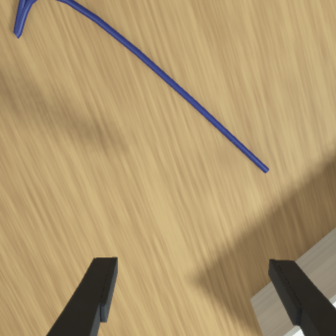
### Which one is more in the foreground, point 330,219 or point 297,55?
Point 297,55

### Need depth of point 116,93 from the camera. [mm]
Approx. 155 mm

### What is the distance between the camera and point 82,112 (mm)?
Approx. 157 mm

